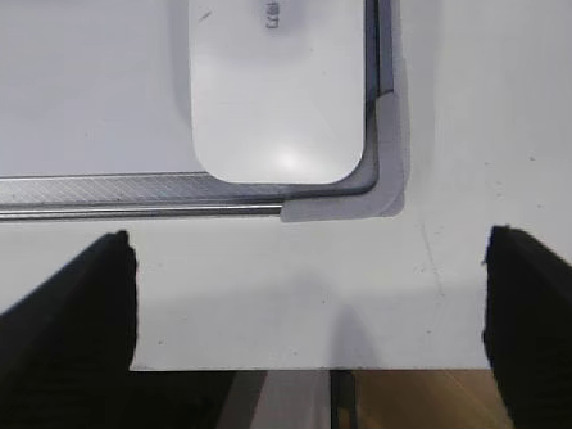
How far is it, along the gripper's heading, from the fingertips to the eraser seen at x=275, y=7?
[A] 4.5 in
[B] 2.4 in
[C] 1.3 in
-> A
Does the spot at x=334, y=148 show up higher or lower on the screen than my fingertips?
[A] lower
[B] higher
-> B
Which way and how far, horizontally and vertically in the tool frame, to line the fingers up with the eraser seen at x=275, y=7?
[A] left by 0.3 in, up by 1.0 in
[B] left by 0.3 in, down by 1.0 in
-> A
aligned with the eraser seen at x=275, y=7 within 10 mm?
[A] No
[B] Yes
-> A
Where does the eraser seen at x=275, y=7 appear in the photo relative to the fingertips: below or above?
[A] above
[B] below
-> A
